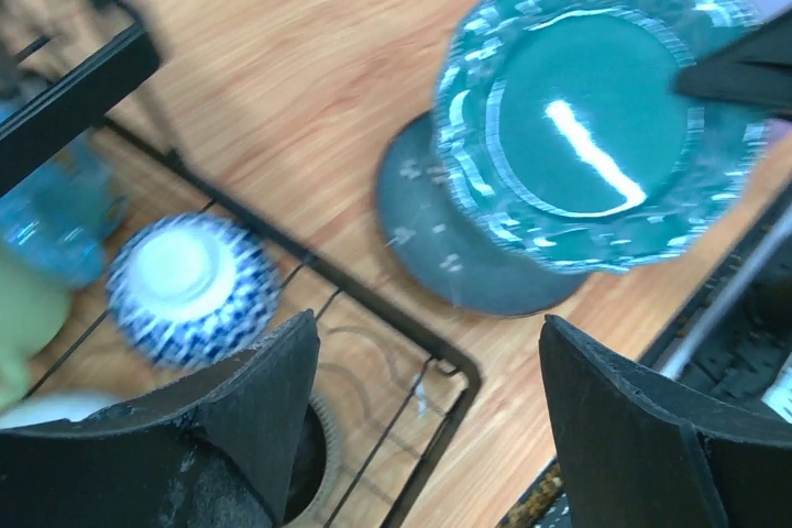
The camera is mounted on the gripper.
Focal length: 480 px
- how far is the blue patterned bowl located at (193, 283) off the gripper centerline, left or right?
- Measured sideways from the fingers, the position of the blue patterned bowl located at (193, 283) is 15.4 cm left.
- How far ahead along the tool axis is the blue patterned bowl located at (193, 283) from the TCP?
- Ignoring sideways offset, the blue patterned bowl located at (193, 283) is ahead of the fingertips along the gripper's pointing direction by 10.3 cm.
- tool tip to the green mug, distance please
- Distance from the fingertips to the green mug: 28.0 cm.
